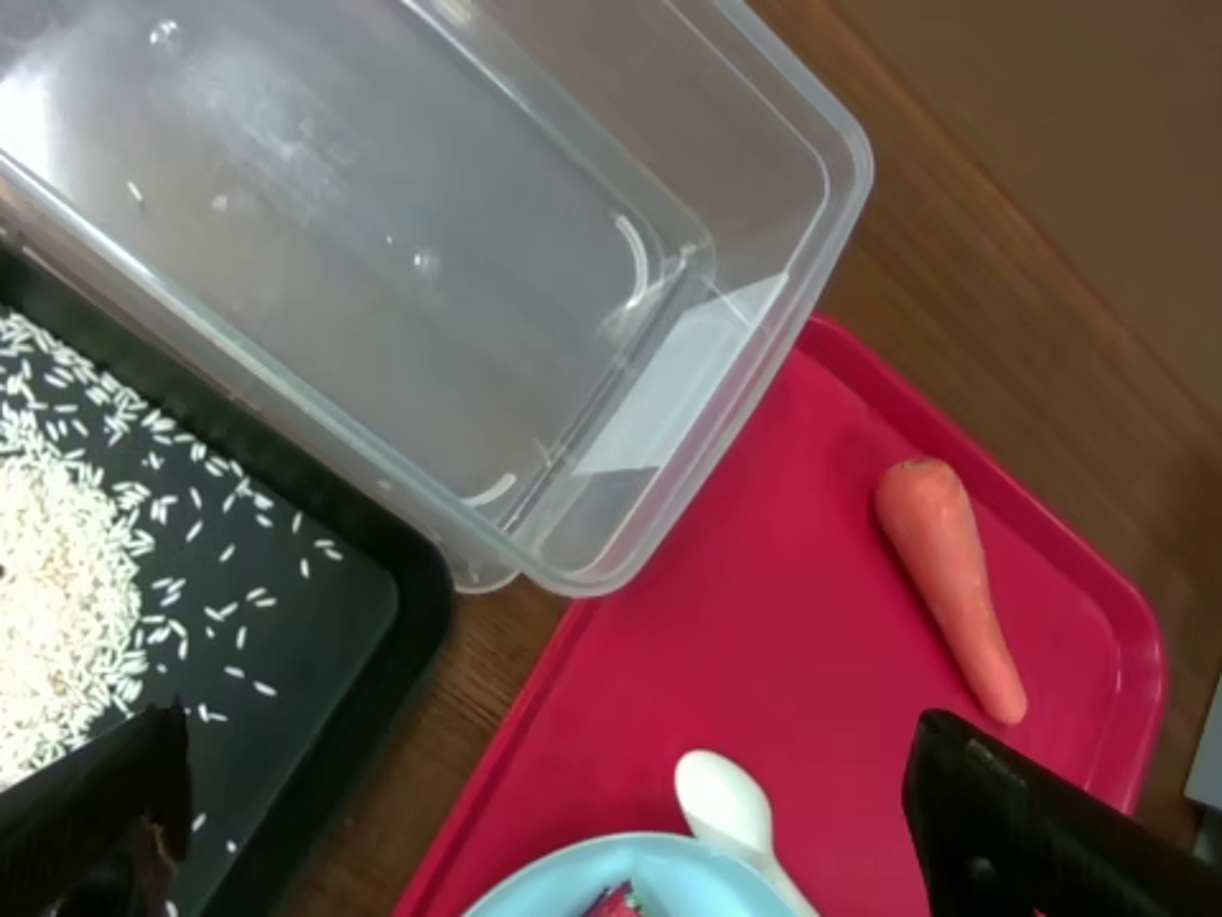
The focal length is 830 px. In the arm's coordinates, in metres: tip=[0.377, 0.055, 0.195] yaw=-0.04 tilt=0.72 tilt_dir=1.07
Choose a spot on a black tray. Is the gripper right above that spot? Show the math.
Black tray: at (344, 640)
Spot straight below the gripper: (332, 653)
Gap right in the picture: about 0.004 m
Gap up in the picture: about 0.005 m
Picture right, in the arm's axes = (cos(yaw), sin(yaw)) = (cos(-0.04), sin(-0.04)) = (0.999, -0.040)
Picture up, in the arm's axes = (-sin(yaw), cos(yaw)) = (0.040, 0.999)
Move = gap right * picture right + gap up * picture up = 0.004 * (0.999, -0.040) + 0.005 * (0.040, 0.999) = (0.004, 0.005) m
Goal = tip + move = (0.377, 0.055) + (0.004, 0.005) = (0.381, 0.060) m
Length of the move = sqrt(0.004^2 + 0.005^2) = 0.006 m
Lined up (within 0.02 m)? 0.006 < 0.02, so yes
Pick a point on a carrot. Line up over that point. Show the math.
Carrot: at (922, 505)
Spot straight below the gripper: (332, 653)
Gap right in the picture: about 0.236 m
Gap up in the picture: about 0.061 m
Picture right, in the arm's axes = (cos(yaw), sin(yaw)) = (cos(-0.04), sin(-0.04)) = (0.999, -0.040)
Picture up, in the arm's axes = (-sin(yaw), cos(yaw)) = (0.040, 0.999)
Move = gap right * picture right + gap up * picture up = 0.236 * (0.999, -0.040) + 0.061 * (0.040, 0.999) = (0.238, 0.051) m
Goal = tip + move = (0.377, 0.055) + (0.238, 0.051) = (0.615, 0.106) m
Length of the move = sqrt(0.238^2 + 0.051^2) = 0.243 m
Already lined up (within 0.02 m)? 0.243 >= 0.02, so no
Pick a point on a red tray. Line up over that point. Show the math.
Red tray: at (765, 658)
Spot straight below the gripper: (332, 653)
Gap right in the picture: about 0.177 m
Gap up in the picture: about -0.003 m
Picture right, in the arm's axes = (cos(yaw), sin(yaw)) = (cos(-0.04), sin(-0.04)) = (0.999, -0.040)
Picture up, in the arm's axes = (-sin(yaw), cos(yaw)) = (0.040, 0.999)
Move = gap right * picture right + gap up * picture up = 0.177 * (0.999, -0.040) + (-0.003) * (0.040, 0.999) = (0.177, -0.010) m
Goal = tip + move = (0.377, 0.055) + (0.177, -0.010) = (0.554, 0.045) m
Length of the move = sqrt(0.177^2 + (-0.010)^2) = 0.177 m
Already lined up (within 0.02 m)? 0.177 >= 0.02, so no
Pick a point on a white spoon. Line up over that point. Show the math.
White spoon: at (719, 793)
Spot straight below the gripper: (332, 653)
Gap right in the picture: about 0.149 m
Gap up in the picture: about -0.053 m
Picture right, in the arm's axes = (cos(yaw), sin(yaw)) = (cos(-0.04), sin(-0.04)) = (0.999, -0.040)
Picture up, in the arm's axes = (-sin(yaw), cos(yaw)) = (0.040, 0.999)
Move = gap right * picture right + gap up * picture up = 0.149 * (0.999, -0.040) + (-0.053) * (0.040, 0.999) = (0.147, -0.059) m
Goal = tip + move = (0.377, 0.055) + (0.147, -0.059) = (0.524, -0.004) m
Length of the move = sqrt(0.147^2 + (-0.059)^2) = 0.158 m
Already lined up (within 0.02 m)? 0.158 >= 0.02, so no
